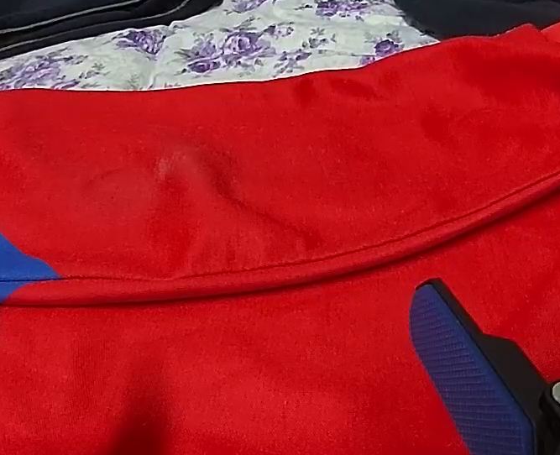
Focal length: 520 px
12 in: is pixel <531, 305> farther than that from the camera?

no

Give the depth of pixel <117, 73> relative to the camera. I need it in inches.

12.7 in

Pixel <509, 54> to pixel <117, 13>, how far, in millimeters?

318 mm

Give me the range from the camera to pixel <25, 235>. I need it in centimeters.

20.1 cm

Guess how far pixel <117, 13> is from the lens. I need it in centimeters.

39.3 cm

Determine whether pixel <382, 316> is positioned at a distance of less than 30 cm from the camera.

yes

